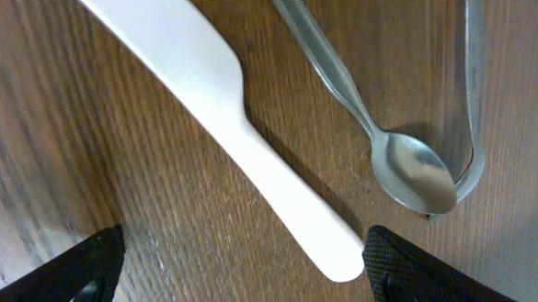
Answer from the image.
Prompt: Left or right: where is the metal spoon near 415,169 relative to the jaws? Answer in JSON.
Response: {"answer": "right"}

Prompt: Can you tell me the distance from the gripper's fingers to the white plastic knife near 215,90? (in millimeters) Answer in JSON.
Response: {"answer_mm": 50}

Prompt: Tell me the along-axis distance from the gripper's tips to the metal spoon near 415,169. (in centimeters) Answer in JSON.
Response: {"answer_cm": 4.0}

